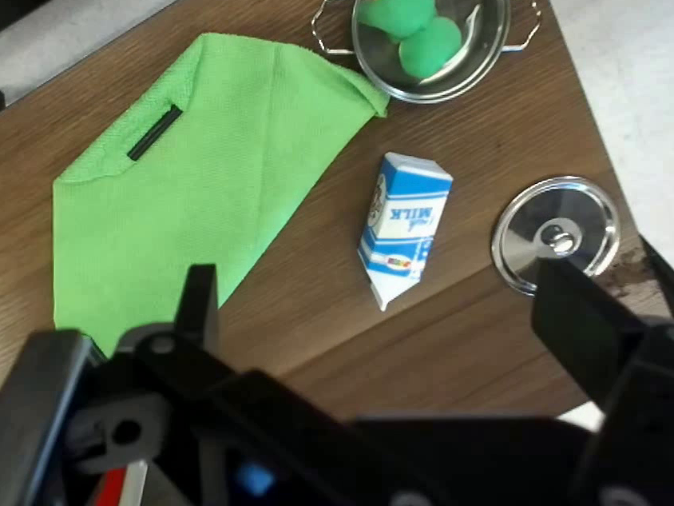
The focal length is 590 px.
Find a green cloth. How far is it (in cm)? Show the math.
Location: (178, 209)
Opposite edges: (116, 120), (264, 248)
Apparent size = √((264 - 116)² + (248 - 120)²) = 196 px
True size ≈ 13.6 cm
Distance = focal length × true size / apparent size = 590 × 13.6 / 196 = 40.9 cm
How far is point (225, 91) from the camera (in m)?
0.394
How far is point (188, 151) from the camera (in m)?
0.409
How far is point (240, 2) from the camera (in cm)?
37.9
